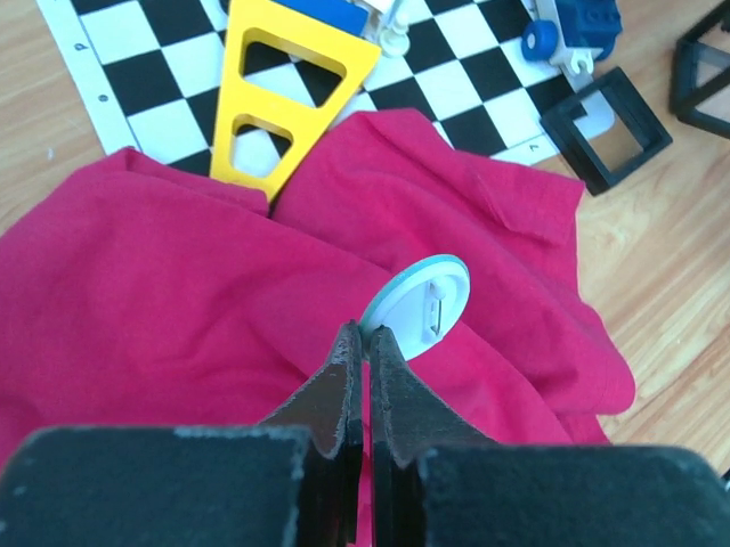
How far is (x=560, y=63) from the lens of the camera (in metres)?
0.355

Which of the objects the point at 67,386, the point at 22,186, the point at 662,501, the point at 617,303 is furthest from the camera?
the point at 617,303

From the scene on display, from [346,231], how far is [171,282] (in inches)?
3.90

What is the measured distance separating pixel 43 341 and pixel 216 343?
0.248 ft

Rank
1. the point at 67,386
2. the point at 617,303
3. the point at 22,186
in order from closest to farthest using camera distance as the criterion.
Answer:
the point at 67,386 → the point at 22,186 → the point at 617,303

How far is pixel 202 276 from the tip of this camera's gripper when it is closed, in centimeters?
13.6

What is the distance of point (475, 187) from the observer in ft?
1.014

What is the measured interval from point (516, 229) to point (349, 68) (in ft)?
0.473

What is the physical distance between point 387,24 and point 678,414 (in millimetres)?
325

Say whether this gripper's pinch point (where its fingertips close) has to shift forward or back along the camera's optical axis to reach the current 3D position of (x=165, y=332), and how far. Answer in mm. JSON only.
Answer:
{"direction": "forward", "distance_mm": 102}

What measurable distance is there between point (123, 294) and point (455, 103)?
0.801ft

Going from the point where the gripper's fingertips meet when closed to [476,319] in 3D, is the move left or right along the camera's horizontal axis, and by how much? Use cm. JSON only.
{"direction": "right", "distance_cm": 6.5}

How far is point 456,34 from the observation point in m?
0.355

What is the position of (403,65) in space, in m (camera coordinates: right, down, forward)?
(0.027, -0.144, 0.342)

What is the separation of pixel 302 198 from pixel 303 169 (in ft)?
0.062

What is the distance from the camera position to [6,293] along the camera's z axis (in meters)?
0.214

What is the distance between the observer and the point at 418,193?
0.294 m

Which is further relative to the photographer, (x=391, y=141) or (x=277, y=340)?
(x=391, y=141)

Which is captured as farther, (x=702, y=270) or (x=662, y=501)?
(x=702, y=270)

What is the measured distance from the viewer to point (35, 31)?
0.994 feet

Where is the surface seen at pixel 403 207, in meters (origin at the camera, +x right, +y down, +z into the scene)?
(0.023, -0.039, 0.297)

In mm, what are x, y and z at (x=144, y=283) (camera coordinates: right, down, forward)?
(-109, 5, 244)

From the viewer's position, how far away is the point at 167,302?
0.820 feet

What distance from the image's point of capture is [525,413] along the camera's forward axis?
0.271 m

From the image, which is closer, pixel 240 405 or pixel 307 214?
pixel 240 405

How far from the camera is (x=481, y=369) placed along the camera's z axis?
27.3 cm

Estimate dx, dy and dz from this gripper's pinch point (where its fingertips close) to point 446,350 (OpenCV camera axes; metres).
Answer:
(0.043, 0.023, 0.119)
